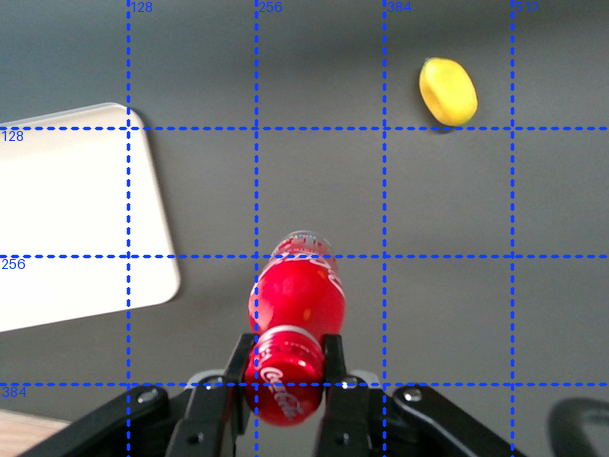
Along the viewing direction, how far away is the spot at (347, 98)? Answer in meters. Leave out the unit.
0.468

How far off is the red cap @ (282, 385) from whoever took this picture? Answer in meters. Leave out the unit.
0.119

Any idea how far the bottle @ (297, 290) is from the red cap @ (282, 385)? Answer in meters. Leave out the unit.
0.051

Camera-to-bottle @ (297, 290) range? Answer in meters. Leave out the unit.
0.165

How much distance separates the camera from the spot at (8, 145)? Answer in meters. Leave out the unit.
0.477

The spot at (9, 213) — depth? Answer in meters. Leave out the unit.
0.489

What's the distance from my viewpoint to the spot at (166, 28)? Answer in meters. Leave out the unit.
0.460

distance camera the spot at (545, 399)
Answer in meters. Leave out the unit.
0.516

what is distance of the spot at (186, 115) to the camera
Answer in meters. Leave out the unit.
0.472

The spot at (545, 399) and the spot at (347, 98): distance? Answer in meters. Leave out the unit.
0.502

